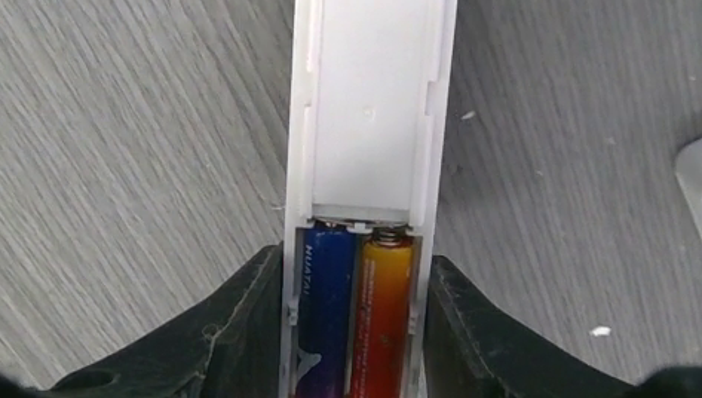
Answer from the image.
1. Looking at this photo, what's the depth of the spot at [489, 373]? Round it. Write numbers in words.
Eight centimetres
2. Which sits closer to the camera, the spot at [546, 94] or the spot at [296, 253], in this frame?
The spot at [296, 253]
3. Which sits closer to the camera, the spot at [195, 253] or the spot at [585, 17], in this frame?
The spot at [585, 17]
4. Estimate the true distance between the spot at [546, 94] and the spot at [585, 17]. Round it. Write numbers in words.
Two centimetres
